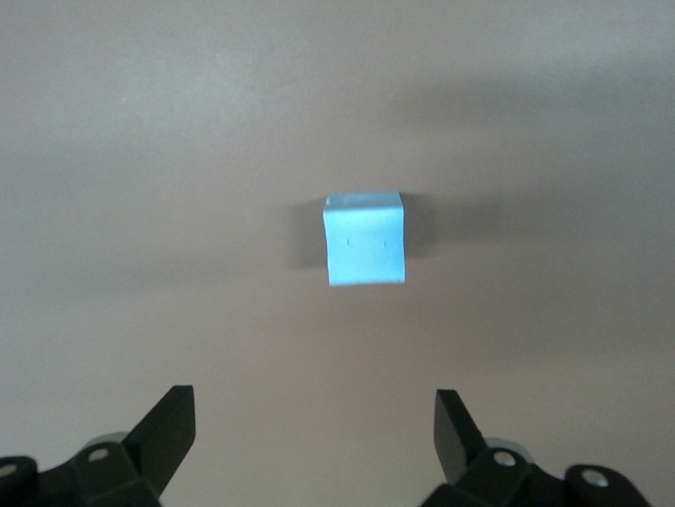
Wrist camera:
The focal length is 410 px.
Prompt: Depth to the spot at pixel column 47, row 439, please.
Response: roughly 477 millimeters

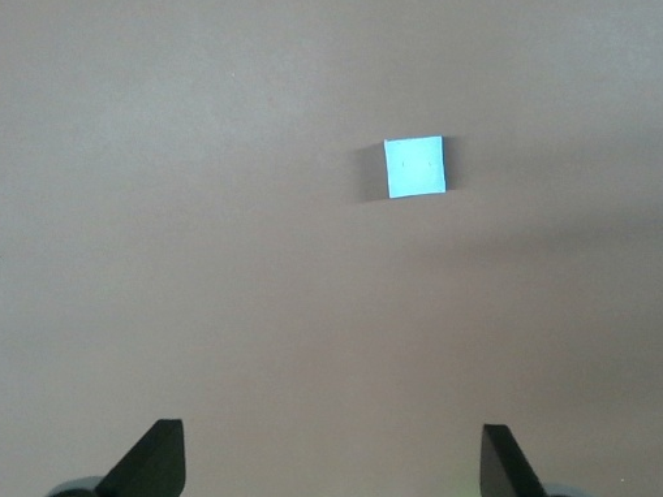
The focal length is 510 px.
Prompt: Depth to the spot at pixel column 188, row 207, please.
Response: roughly 631 millimeters

